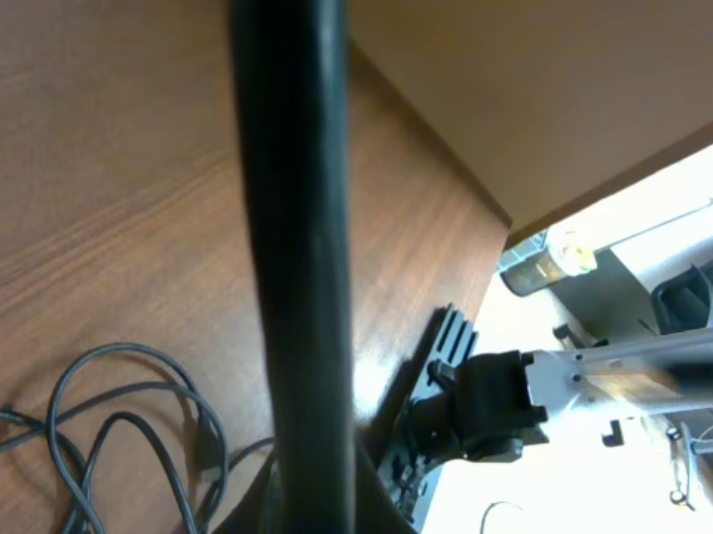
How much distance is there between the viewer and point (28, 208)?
0.39 m

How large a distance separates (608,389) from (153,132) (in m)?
0.49

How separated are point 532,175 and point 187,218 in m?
0.65

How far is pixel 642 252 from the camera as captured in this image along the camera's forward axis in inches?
102.63

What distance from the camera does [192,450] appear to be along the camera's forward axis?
386 mm

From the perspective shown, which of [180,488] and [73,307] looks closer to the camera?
[180,488]

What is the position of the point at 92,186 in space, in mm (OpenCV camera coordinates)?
(-245, -75, 434)

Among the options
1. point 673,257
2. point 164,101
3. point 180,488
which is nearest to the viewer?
point 180,488

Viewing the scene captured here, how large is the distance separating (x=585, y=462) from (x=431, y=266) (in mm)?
2113

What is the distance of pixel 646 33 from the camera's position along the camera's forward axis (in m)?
0.70

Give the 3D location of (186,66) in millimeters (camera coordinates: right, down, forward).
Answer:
(-211, -249, 584)

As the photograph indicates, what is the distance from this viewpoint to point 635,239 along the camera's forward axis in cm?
258.8

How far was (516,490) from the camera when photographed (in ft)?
6.37

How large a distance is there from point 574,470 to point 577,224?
125.1cm

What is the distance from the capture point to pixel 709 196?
232.5cm

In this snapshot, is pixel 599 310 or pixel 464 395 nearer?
pixel 464 395

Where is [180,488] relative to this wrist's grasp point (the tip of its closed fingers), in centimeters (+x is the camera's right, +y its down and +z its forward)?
(-12.6, 13.3, 25.8)

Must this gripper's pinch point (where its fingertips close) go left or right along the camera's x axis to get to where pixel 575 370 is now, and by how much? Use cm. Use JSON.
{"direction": "right", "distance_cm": 18.3}

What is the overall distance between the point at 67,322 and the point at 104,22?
36.9cm

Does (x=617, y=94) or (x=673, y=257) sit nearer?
(x=617, y=94)

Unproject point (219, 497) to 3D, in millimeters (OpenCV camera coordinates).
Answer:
(-110, 184, 377)

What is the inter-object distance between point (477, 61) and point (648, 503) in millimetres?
2600

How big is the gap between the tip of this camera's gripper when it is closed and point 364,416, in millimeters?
435

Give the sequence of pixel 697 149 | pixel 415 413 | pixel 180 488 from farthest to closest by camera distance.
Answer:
pixel 697 149 → pixel 415 413 → pixel 180 488

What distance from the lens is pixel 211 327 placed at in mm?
446

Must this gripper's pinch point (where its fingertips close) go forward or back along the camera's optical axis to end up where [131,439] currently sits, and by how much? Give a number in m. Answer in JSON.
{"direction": "forward", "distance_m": 0.265}

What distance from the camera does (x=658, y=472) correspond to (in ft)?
8.82
